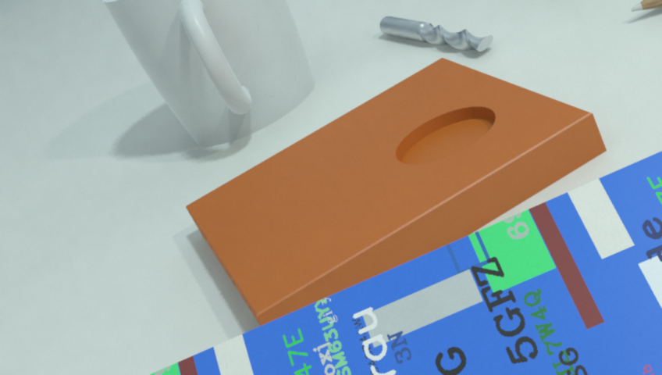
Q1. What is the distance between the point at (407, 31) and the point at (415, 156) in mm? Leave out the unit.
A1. 148

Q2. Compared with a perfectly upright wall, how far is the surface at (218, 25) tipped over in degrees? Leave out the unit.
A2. 2

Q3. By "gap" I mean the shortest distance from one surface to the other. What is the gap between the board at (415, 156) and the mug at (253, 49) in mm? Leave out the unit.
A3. 50

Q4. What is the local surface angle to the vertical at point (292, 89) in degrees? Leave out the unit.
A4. 9

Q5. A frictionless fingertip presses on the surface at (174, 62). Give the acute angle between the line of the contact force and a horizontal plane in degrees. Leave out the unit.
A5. 3

